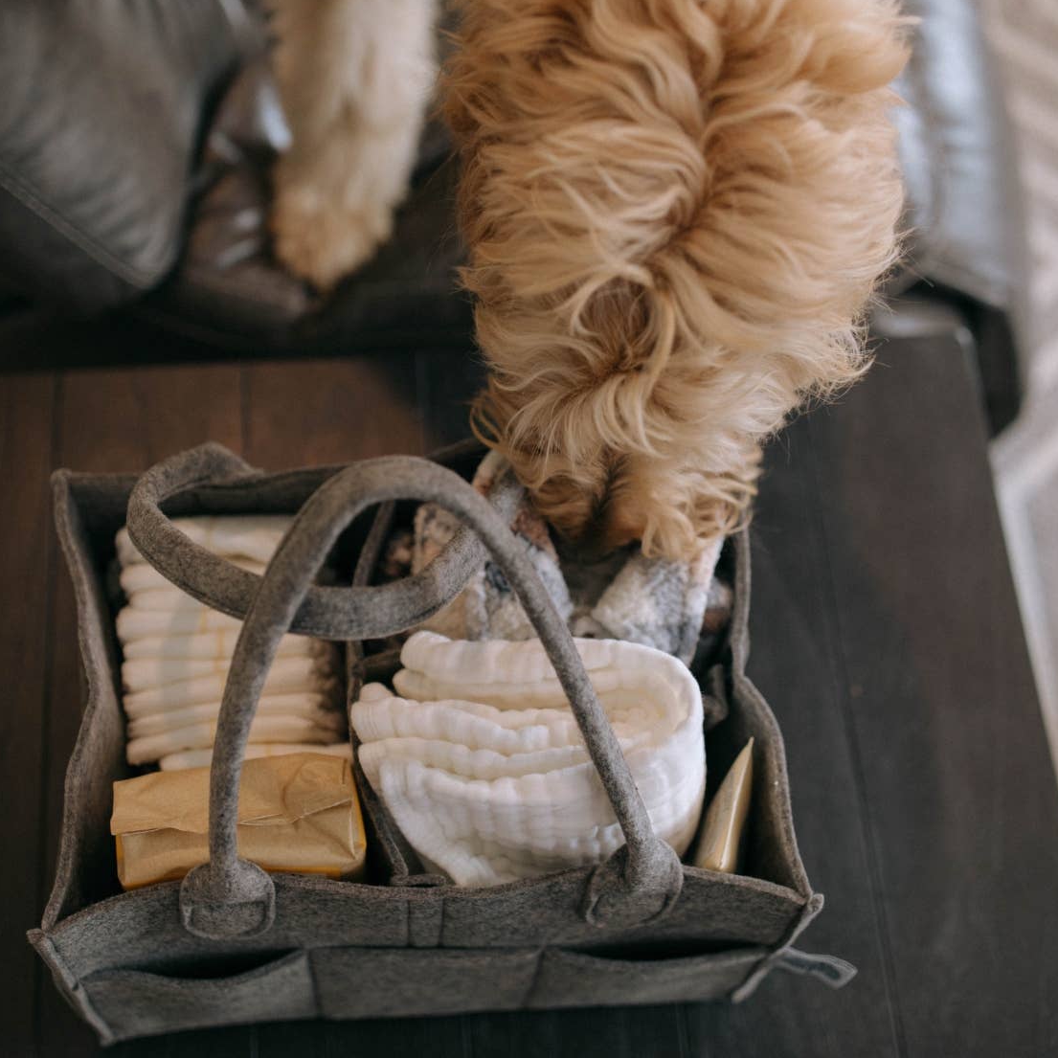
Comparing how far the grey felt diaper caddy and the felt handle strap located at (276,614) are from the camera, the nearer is the felt handle strap.
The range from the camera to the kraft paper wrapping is 72 cm.
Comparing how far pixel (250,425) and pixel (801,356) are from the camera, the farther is pixel (250,425).
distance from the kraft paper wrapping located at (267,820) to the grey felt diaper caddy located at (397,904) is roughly 7 cm
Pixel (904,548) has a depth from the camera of 96 cm.
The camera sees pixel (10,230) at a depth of 96 cm.
